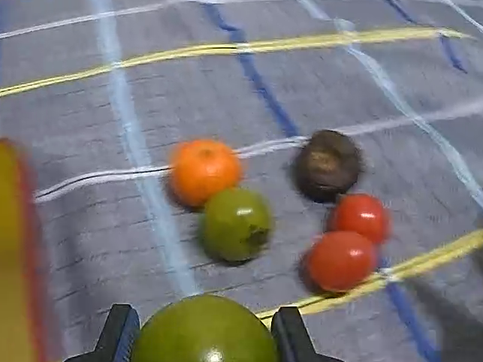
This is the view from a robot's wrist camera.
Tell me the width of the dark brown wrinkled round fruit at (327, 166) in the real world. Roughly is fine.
Probably around 0.04 metres.
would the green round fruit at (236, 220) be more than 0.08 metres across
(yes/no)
No.
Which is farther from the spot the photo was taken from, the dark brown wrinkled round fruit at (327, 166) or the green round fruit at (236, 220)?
The dark brown wrinkled round fruit is farther.
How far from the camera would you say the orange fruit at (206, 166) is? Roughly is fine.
The depth is 0.24 metres.
